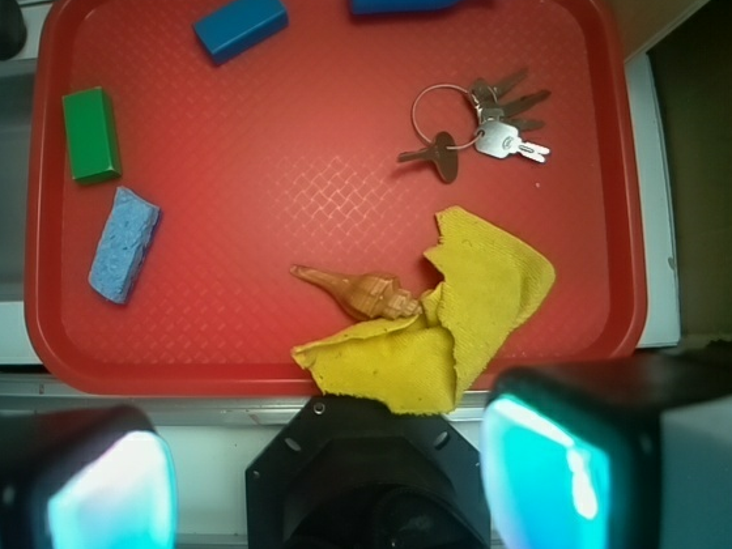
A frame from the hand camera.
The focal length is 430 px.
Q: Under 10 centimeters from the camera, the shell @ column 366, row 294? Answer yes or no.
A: No
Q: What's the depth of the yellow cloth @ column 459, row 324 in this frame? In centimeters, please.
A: It's about 26.5 centimeters away.
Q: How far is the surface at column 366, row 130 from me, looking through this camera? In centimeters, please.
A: Maybe 29.8 centimeters.
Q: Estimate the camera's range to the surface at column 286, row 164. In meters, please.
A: Roughly 0.291 meters from the viewpoint.
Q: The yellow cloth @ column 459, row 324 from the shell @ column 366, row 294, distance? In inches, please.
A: approx 2.3 inches
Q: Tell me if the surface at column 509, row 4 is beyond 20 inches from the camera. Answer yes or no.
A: No
